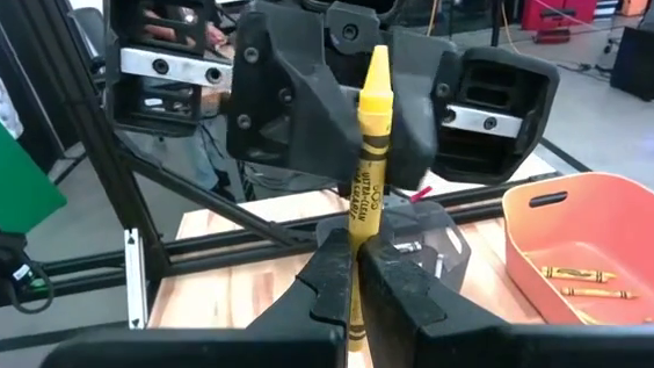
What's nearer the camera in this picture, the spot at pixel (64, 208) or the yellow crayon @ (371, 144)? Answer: yellow crayon @ (371, 144)
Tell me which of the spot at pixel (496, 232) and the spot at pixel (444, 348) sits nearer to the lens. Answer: spot at pixel (444, 348)
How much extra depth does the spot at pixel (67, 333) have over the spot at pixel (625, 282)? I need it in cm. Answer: 110.4
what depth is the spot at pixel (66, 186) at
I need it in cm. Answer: 289.4
